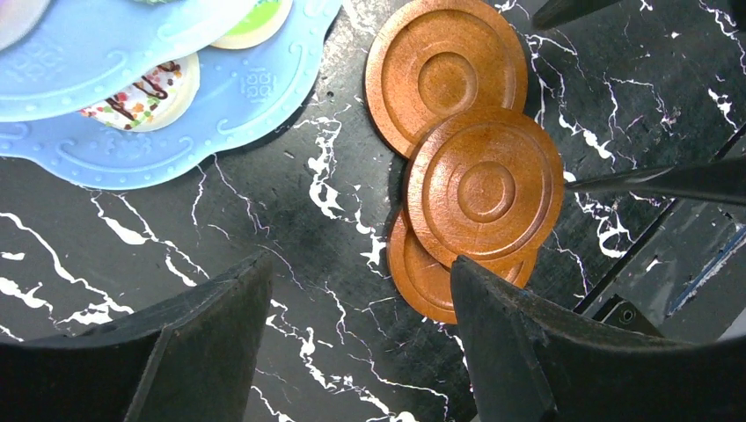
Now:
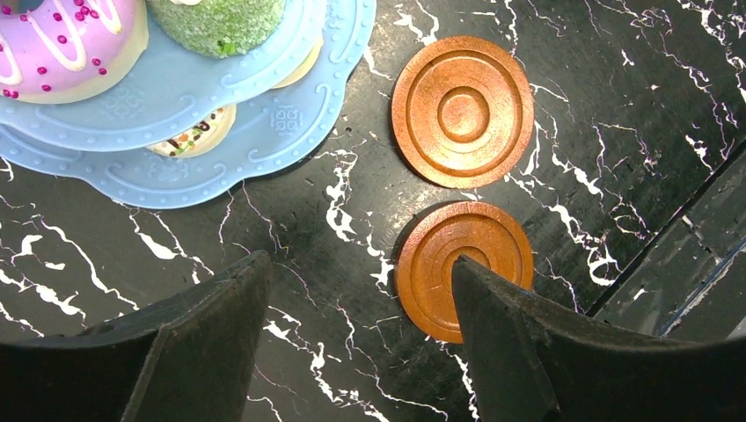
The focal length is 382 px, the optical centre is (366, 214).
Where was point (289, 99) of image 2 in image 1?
[261, 61]
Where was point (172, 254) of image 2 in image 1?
[142, 239]
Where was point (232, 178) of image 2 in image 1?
[200, 153]
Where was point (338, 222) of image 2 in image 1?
[323, 198]
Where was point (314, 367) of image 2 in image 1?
[304, 354]
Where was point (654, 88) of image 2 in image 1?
[674, 36]
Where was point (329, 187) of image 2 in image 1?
[311, 160]
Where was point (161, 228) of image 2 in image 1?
[127, 210]
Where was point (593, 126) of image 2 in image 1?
[605, 82]
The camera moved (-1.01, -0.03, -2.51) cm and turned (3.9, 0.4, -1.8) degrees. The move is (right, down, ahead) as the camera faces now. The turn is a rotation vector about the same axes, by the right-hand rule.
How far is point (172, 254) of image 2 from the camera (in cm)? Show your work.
Same point in image 1: (142, 239)
Lens distortion: small
Without the rotation = (142, 239) rotated by (-3.9, -0.4, 1.8) degrees = (136, 258)
Parallax in x = 136 - 172 = -36 px
Pixels from centre = 136 - 366 = -230 px
Depth = (focal length · move right - pixels from centre · move ahead) / parallax = (382 · (-1.01) - (-230) · (-2.51)) / (-36) = (-385.82 - 577.3) / (-36) = -963.12 / (-36) = 26.8 cm
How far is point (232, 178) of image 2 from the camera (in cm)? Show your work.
Same point in image 1: (200, 153)
Lens distortion: small
Without the rotation = (200, 153) rotated by (-3.9, -0.4, 1.8) degrees = (200, 174)
Parallax in x = 200 - 232 = -32 px
Pixels from centre = 200 - 366 = -166 px
Depth = (focal length · move right - pixels from centre · move ahead) / parallax = (382 · (-1.01) - (-166) · (-2.51)) / (-32) = (-385.82 - 416.66) / (-32) = -802.48 / (-32) = 25.1 cm
